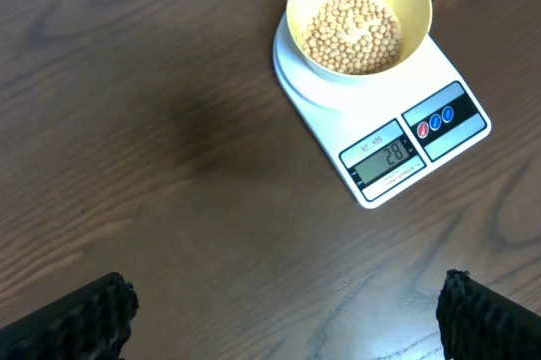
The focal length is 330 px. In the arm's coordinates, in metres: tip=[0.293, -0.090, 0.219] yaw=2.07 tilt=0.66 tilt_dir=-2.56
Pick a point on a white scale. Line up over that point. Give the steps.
White scale: pixel (394, 125)
Where the gripper would land: (301, 261)
Offset right in the image ≈ 0.089 m
Offset up in the image ≈ 0.129 m
Image right, in the arm's axes = (cos(yaw), sin(yaw)) = (cos(2.07), sin(2.07)) = (-0.479, 0.878)
Image up, in the arm's axes = (-sin(yaw), cos(yaw)) = (-0.878, -0.479)
Move = offset right * image right + offset up * image up = 0.089 * (-0.479, 0.878) + 0.129 * (-0.878, -0.479) = (-0.156, 0.016) m
New position = tip + move = (0.293, -0.090) + (-0.156, 0.016) = (0.137, -0.074) m
Length of the move = sqrt((-0.156)^2 + 0.016^2) = 0.157 m
Lined up before the move (within 0.02 m)? 0.157 >= 0.02, so no
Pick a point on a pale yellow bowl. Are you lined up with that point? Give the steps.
Pale yellow bowl: pixel (412, 25)
Where the gripper would land: (301, 261)
Offset right in the image ≈ 0.099 m
Offset up in the image ≈ 0.208 m
Image right, in the arm's axes = (cos(yaw), sin(yaw)) = (cos(2.07), sin(2.07)) = (-0.479, 0.878)
Image up, in the arm's axes = (-sin(yaw), cos(yaw)) = (-0.878, -0.479)
Move = offset right * image right + offset up * image up = 0.099 * (-0.479, 0.878) + 0.208 * (-0.878, -0.479) = (-0.230, -0.013) m
New position = tip + move = (0.293, -0.090) + (-0.230, -0.013) = (0.063, -0.103) m
Length of the move = sqrt((-0.230)^2 + (-0.013)^2) = 0.230 m
Lined up (within 0.02 m)? 0.230 >= 0.02, so no
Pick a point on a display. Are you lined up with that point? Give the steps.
Display: pixel (392, 154)
Where the gripper would land: (301, 261)
Offset right in the image ≈ 0.086 m
Offset up in the image ≈ 0.101 m
Image right, in the arm's axes = (cos(yaw), sin(yaw)) = (cos(2.07), sin(2.07)) = (-0.479, 0.878)
Image up, in the arm's axes = (-sin(yaw), cos(yaw)) = (-0.878, -0.479)
Move = offset right * image right + offset up * image up = 0.086 * (-0.479, 0.878) + 0.101 * (-0.878, -0.479) = (-0.130, 0.027) m
New position = tip + move = (0.293, -0.090) + (-0.130, 0.027) = (0.163, -0.063) m
Length of the move = sqrt((-0.130)^2 + 0.027^2) = 0.133 m
Lined up (within 0.02 m)? 0.133 >= 0.02, so no
